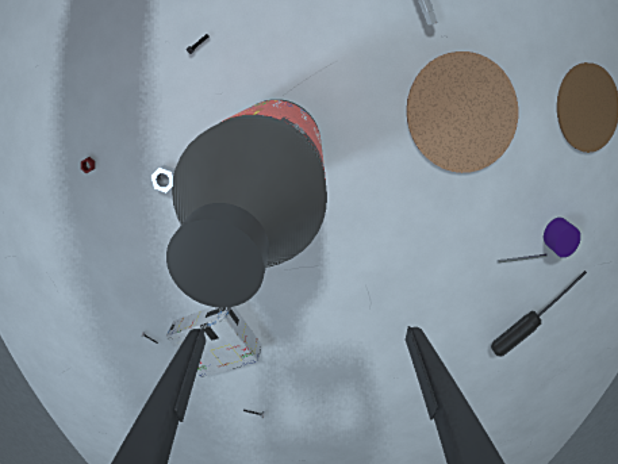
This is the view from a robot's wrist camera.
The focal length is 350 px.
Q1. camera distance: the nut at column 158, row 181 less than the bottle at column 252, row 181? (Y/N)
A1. N.

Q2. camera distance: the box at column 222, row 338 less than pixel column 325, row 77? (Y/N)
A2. N.

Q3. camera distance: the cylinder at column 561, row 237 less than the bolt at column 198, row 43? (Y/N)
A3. N.

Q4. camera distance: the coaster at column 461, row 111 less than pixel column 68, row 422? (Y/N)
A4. Y.

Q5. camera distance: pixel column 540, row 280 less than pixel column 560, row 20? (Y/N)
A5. N.

